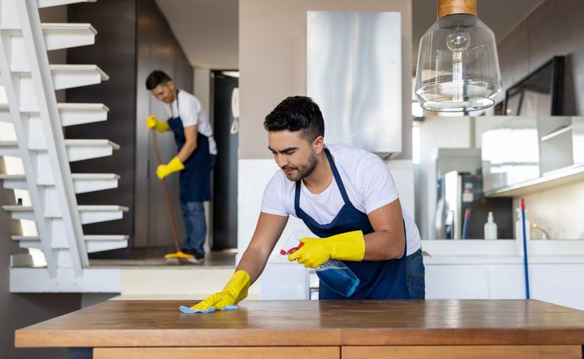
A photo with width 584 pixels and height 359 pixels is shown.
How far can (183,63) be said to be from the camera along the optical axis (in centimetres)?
777

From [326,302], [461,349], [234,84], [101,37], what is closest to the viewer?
[461,349]

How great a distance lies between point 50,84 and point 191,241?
5.08ft

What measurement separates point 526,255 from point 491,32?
1919 mm

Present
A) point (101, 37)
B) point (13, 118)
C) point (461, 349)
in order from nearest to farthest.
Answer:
1. point (461, 349)
2. point (13, 118)
3. point (101, 37)

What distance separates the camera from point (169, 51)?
6.86 meters

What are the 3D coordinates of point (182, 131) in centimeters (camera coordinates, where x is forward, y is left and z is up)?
(461, 75, 33)

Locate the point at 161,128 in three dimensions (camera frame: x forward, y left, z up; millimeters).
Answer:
(4934, 962, 372)

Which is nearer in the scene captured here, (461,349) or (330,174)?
(461,349)

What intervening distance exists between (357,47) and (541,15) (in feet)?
4.25

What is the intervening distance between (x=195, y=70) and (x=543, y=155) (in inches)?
209

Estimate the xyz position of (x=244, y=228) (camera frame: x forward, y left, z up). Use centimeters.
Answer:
(378, 27, -28)

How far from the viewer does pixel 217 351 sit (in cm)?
155

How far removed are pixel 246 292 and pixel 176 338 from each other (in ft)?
2.11

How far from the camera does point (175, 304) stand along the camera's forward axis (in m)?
2.05

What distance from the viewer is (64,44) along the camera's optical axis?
129 inches

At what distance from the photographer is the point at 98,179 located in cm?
377

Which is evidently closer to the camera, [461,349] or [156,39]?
[461,349]

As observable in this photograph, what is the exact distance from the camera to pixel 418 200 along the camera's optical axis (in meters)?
3.84

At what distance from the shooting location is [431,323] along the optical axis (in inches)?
64.5

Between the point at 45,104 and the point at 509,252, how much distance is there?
266 centimetres

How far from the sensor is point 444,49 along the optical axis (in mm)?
2025

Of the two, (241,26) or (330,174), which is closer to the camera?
(330,174)
